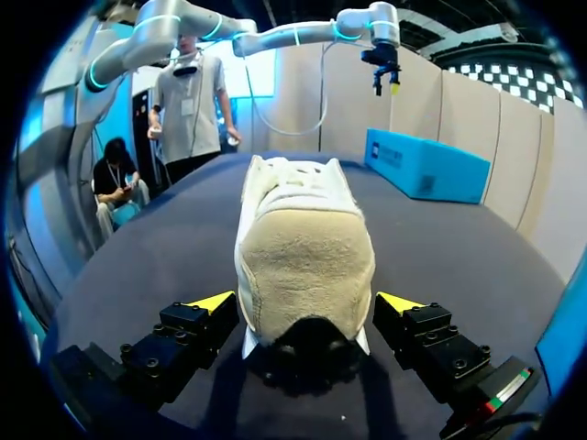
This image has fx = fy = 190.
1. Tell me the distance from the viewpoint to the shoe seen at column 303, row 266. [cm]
6.4 centimeters.
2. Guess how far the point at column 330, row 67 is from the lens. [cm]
137.8 centimeters.
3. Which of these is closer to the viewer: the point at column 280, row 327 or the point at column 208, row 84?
The point at column 280, row 327.
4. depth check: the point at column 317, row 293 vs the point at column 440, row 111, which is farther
The point at column 440, row 111.
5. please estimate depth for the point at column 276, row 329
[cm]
6.8 centimeters.
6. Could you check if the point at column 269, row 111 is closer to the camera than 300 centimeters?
Yes.
